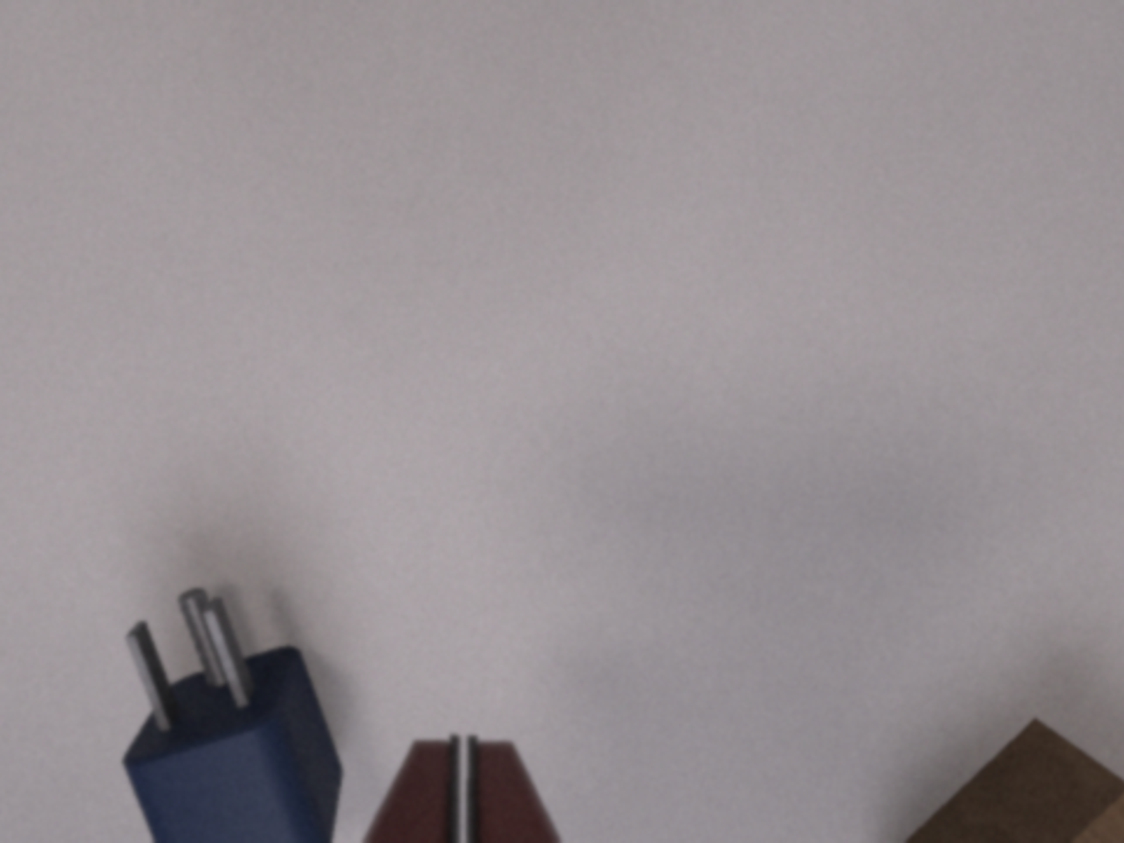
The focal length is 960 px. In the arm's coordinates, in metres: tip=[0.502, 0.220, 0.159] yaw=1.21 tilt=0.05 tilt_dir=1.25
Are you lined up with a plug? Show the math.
Plug: at (230, 743)
Spot straight below the gripper: (445, 580)
Error right in the image ≈ -0.033 m
Error up in the image ≈ -0.015 m
Image right, in the arm's axes = (cos(yaw), sin(yaw)) = (cos(1.21), sin(1.21)) = (0.353, 0.936)
Image up, in the arm's axes = (-sin(yaw), cos(yaw)) = (-0.936, 0.353)
Move = error right · image right + error up · image up = -0.033 · (0.353, 0.936) + (-0.015) · (-0.936, 0.353) = (0.002, -0.036) m
Goal = tip + move = (0.502, 0.220) + (0.002, -0.036) = (0.504, 0.184) m
Length of the move = √(0.002² + (-0.036)²) = 0.036 m
Lined up (within 0.02 m)? 0.036 ≥ 0.02, so no
